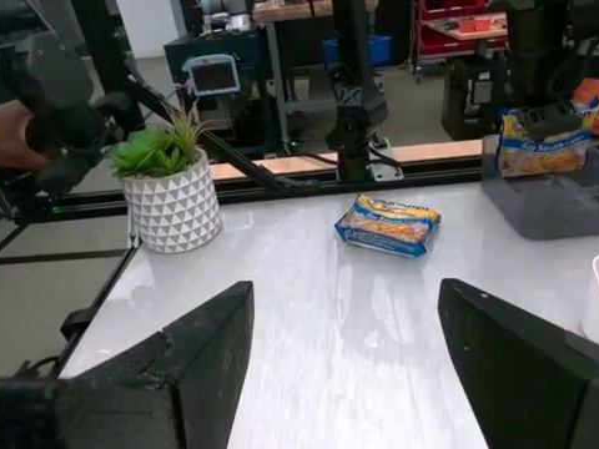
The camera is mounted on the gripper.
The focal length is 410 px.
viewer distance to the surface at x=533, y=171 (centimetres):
56.3
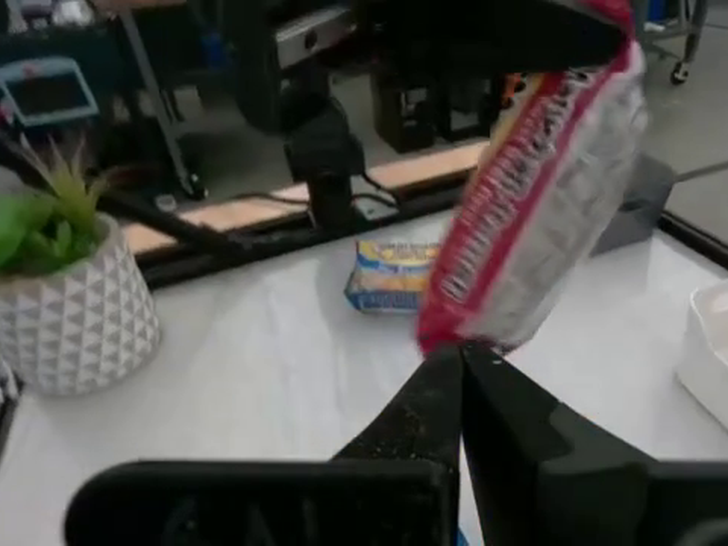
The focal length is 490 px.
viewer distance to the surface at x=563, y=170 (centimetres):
15.7
